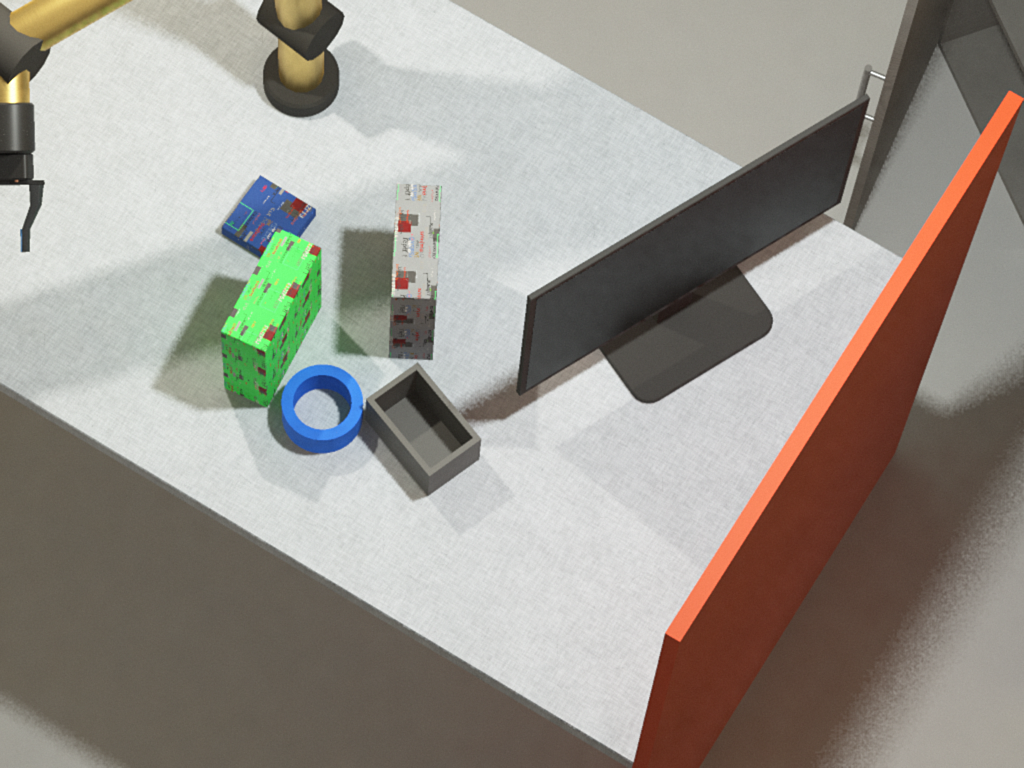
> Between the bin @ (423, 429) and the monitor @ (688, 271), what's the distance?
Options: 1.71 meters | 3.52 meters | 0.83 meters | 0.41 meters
0.41 meters
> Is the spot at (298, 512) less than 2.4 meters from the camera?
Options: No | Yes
No
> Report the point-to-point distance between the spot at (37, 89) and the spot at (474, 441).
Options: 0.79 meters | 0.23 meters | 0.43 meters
0.79 meters
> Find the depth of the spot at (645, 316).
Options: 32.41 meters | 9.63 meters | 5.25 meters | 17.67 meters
5.25 meters
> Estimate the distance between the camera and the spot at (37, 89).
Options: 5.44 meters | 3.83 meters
5.44 meters
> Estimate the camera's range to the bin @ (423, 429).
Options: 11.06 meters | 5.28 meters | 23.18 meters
5.28 meters
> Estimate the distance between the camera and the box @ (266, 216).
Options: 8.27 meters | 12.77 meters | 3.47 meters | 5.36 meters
5.36 meters
